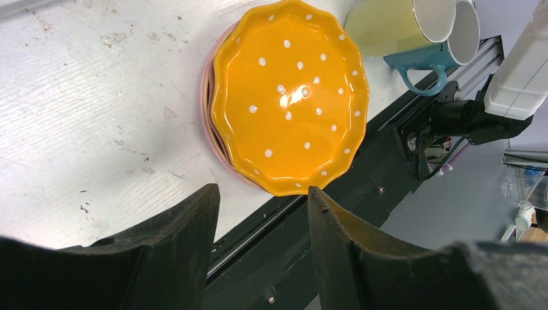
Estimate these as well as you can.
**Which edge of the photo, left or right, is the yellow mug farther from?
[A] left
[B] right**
A

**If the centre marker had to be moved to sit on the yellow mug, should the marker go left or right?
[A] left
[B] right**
B

